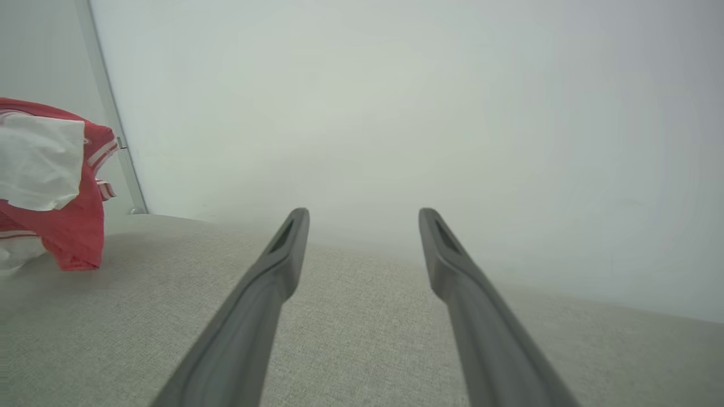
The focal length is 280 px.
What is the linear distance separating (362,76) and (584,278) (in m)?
0.529

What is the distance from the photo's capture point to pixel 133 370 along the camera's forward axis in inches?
8.45

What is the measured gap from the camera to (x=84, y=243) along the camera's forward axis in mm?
317

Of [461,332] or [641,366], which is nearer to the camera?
[461,332]

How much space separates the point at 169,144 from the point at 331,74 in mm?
535

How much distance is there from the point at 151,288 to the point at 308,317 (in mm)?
196

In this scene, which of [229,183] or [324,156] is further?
[229,183]

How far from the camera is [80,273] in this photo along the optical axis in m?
0.342

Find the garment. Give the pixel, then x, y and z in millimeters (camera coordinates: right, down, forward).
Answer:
(73, 226), at (-334, 30, 306)

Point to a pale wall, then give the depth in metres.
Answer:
(396,113), 0.501 metres

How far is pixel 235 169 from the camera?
2.276ft

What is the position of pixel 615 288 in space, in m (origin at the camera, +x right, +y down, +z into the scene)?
(0.434, 0.149, 0.452)

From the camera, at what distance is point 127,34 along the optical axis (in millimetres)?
688

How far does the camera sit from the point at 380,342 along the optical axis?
0.809 ft

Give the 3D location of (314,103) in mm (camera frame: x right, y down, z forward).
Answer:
(-93, -196, 556)

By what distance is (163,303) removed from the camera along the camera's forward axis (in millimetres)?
291

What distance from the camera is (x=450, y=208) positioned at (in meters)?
0.517

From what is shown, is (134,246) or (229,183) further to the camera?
(229,183)

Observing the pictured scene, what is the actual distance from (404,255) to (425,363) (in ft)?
1.178
